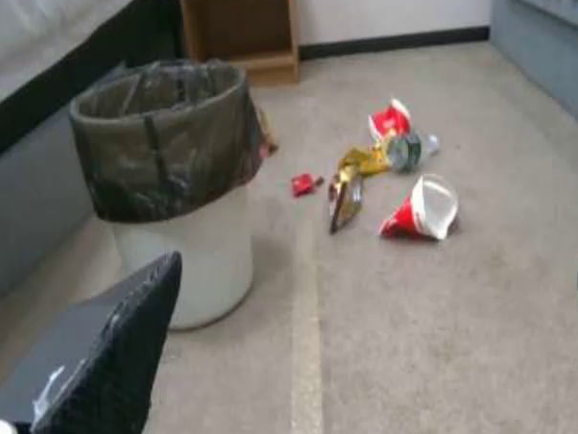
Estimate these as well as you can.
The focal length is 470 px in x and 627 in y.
How much deeper does point x=36, y=170 sit in the image than the trash can seen at x=173, y=186 in centimeters? Roughly is fine. Digits only.
31
How far do you reckon point x=252, y=56 is from point x=13, y=53 in centimeters? Roughly is fine. Digits only.
111
How far apart, point to point, are point x=427, y=218 and the trash can seen at x=173, y=186 in centimeters? Roughly is fine. Digits only.
43
Which is farther from the spot the photo was taken from, point x=276, y=3 or point x=13, y=53?
point x=276, y=3
I'd like the distance from the camera to point x=427, y=218. Answer in centimeters. Roughly is fine. Digits only.
81
Please estimate how far point x=85, y=253 lies from point x=432, y=25. Answer in centimeters. Roughly is fine. Digits only.
157
Now find how far point x=36, y=170 is from point x=276, y=3. Answer in centimeters. Roughly is fine. Digits only.
118
